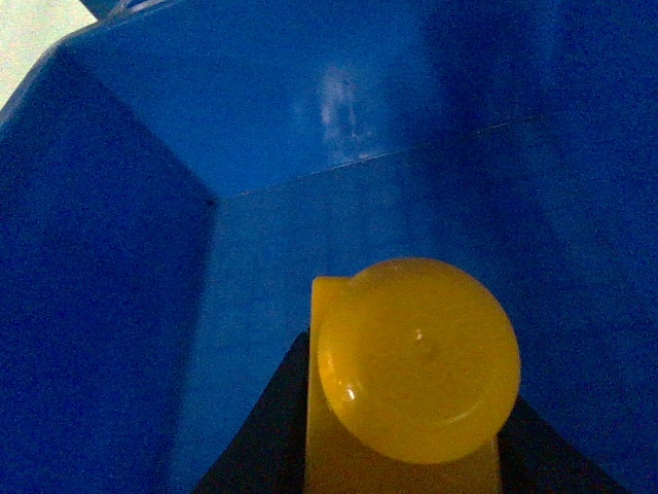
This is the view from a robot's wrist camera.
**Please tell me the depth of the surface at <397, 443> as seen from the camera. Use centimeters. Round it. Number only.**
6

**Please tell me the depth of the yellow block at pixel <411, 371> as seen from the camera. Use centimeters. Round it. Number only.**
6

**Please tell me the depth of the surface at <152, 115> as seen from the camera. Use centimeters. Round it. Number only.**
31

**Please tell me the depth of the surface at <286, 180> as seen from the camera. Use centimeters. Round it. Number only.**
37

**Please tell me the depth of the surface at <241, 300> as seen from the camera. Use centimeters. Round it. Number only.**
32

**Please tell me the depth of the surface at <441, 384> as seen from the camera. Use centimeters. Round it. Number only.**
6

